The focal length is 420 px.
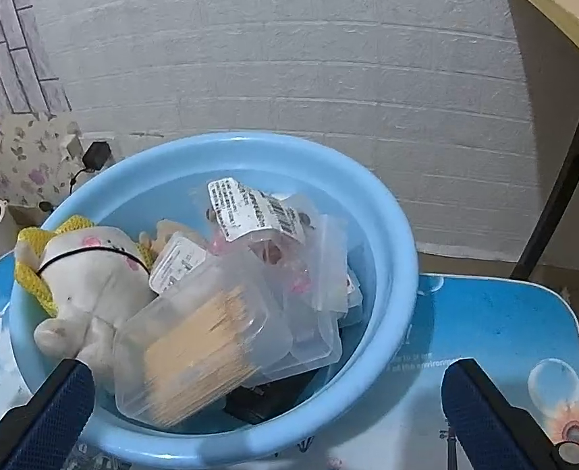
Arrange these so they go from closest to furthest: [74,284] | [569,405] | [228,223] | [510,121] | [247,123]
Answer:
[228,223], [74,284], [569,405], [510,121], [247,123]

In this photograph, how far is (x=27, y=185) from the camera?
1095 mm

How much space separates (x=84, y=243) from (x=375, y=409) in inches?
8.37

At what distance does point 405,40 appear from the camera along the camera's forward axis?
0.608m

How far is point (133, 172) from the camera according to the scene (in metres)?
0.313

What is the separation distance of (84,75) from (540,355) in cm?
92.7

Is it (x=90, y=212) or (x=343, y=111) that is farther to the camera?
(x=343, y=111)

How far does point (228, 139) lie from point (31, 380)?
0.230 m

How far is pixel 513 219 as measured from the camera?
2.669 ft

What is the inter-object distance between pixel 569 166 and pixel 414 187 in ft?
1.087

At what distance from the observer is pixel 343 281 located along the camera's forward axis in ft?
0.688

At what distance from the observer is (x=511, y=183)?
2.467 feet

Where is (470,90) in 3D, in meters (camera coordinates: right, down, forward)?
(0.317, -0.251, 0.642)

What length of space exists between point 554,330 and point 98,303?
0.332 metres

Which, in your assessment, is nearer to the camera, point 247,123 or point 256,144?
point 256,144

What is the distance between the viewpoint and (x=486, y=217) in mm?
830

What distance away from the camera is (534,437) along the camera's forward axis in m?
0.063

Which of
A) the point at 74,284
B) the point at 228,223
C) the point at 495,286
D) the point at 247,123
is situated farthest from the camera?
the point at 247,123

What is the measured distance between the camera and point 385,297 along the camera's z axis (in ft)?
0.708

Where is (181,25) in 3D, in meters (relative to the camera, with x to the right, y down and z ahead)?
(-0.189, -0.382, 0.664)

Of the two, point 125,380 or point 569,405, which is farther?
point 569,405

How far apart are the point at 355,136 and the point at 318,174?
1.631 feet

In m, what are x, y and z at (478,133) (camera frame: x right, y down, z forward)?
(0.351, -0.188, 0.698)
